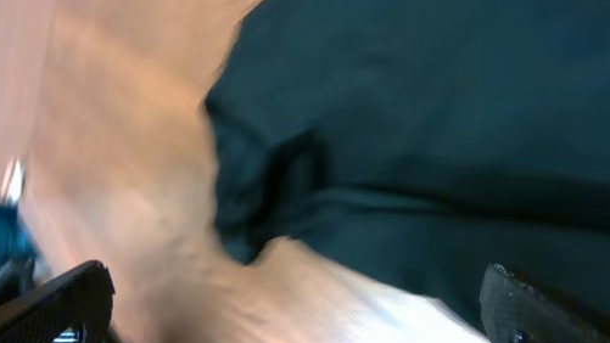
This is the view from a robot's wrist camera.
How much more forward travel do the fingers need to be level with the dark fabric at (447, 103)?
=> 7.2 in more.
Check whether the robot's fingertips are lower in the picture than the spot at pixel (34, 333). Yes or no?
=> No.
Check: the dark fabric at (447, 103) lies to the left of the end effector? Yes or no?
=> no
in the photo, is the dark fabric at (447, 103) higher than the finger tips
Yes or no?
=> Yes.
